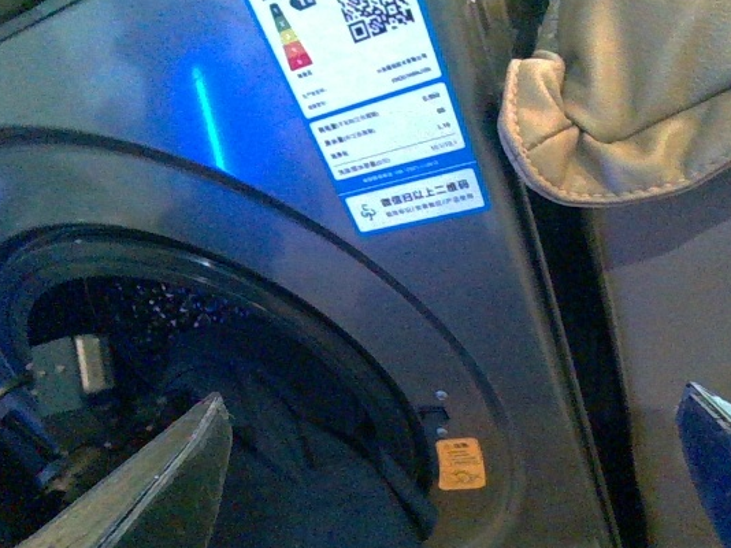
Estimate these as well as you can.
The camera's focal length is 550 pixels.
TCP vertical move in camera frame for the beige padded cover located at (682, 67) = up
TCP vertical move in camera frame for the blue-white label located at (368, 81) = up
the beige padded cover located at (682, 67) forward distance from tips along the approach axis = 14 cm
the beige padded cover located at (682, 67) left-right relation to gripper = right
